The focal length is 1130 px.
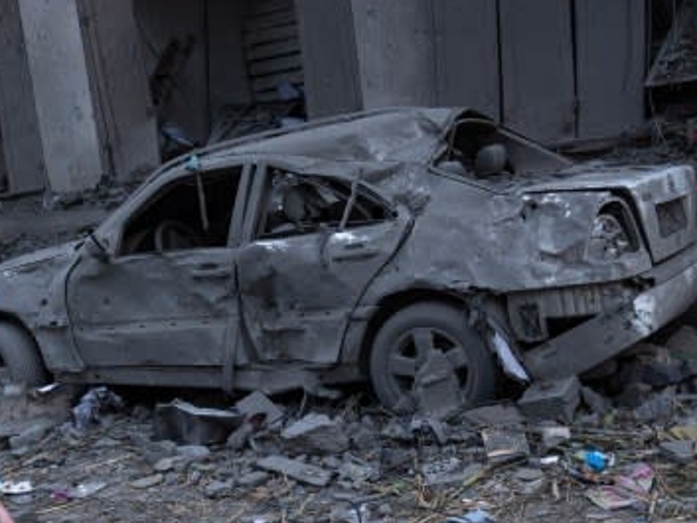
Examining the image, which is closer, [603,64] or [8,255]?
[603,64]

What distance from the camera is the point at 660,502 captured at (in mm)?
4851

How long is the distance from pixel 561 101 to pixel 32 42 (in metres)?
5.67

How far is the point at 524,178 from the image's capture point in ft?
21.0

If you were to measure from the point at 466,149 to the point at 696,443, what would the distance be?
7.07ft

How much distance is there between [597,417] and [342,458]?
49.8 inches

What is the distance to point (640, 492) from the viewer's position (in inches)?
196

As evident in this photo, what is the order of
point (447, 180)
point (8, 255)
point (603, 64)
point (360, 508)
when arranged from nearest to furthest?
point (360, 508) → point (447, 180) → point (603, 64) → point (8, 255)

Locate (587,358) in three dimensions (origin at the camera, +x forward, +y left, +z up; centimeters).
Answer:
(578, -114, -48)

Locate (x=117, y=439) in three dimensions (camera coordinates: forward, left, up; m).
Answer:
(6.59, 1.37, -1.06)

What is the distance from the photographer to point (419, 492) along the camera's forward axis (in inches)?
204

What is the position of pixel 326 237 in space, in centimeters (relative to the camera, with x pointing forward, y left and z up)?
(609, 12, 12)

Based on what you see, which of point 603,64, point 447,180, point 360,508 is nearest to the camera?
point 360,508

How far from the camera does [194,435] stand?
633cm

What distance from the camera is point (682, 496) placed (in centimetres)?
491

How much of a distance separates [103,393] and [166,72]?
707 centimetres

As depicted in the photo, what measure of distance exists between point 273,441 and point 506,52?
480 centimetres

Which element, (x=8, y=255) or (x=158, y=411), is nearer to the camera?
(x=158, y=411)

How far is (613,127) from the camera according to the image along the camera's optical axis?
949 cm

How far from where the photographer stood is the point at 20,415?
7143 millimetres

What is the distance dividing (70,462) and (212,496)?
1253 millimetres

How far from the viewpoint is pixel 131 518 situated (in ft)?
17.3

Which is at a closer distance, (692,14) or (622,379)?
(622,379)
